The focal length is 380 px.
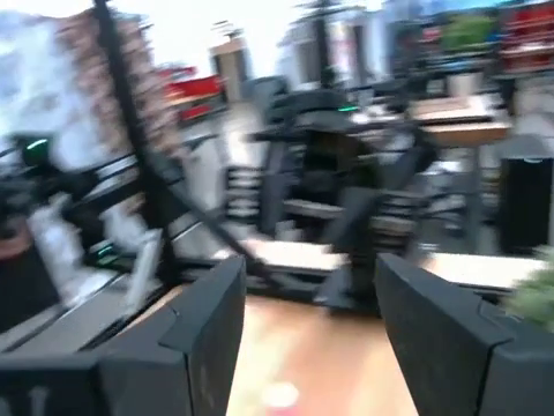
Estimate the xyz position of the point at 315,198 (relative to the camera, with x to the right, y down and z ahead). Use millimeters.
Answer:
(36, -9, 345)

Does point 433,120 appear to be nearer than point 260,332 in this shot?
No

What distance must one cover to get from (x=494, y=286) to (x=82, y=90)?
2.880 meters

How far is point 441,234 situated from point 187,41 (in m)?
3.832

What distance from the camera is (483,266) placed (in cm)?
58.0

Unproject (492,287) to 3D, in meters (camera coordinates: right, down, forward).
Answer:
(0.295, 0.108, 0.506)

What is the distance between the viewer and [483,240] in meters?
2.059

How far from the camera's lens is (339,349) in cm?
47.7

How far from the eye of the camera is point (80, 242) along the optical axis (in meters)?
0.815

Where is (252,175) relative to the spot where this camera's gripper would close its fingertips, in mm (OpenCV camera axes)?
(-35, -50, 246)

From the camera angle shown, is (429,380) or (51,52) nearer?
(429,380)

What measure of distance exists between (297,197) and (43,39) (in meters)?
2.780

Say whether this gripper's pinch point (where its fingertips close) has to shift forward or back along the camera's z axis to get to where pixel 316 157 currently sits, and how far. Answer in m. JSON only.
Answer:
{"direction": "forward", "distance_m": 0.246}

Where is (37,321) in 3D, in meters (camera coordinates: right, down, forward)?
(-1.279, 0.608, 2.006)

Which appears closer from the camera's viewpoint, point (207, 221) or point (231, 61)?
point (207, 221)

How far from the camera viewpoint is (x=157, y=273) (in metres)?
0.693

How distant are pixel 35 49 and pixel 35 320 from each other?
1.667 m

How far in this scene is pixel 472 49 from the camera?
4.249 metres

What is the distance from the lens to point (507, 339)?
2.38 inches

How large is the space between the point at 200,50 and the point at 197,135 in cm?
112.1

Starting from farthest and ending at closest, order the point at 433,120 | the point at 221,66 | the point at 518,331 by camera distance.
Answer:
1. the point at 221,66
2. the point at 433,120
3. the point at 518,331

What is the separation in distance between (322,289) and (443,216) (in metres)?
1.732

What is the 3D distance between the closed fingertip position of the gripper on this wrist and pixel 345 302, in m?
0.440

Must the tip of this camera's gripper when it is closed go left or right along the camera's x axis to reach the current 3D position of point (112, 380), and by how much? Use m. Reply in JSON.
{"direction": "left", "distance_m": 0.028}

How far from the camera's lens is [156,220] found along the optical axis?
26.32 inches

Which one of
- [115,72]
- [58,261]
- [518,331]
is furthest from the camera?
[58,261]

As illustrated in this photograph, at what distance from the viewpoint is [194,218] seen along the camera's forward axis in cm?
61.5
